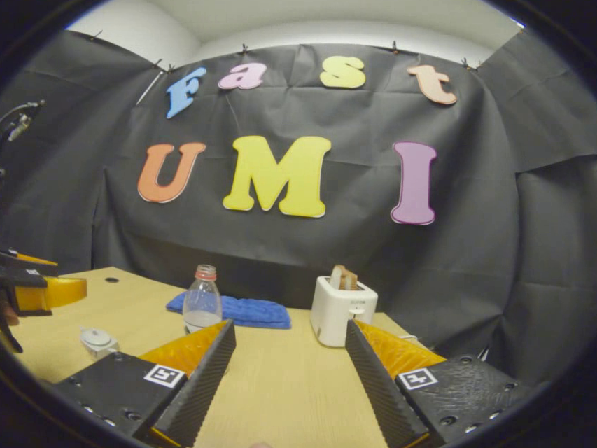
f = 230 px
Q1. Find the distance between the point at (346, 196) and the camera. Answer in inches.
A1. About 27.6 in.

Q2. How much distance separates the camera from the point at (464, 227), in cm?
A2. I'd estimate 57.7 cm.

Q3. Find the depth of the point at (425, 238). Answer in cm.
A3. Roughly 62.9 cm.

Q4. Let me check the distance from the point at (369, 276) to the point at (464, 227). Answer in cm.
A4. About 37.0 cm.

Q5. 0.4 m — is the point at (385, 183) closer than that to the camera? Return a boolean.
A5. false

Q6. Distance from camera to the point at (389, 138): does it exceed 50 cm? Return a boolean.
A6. true

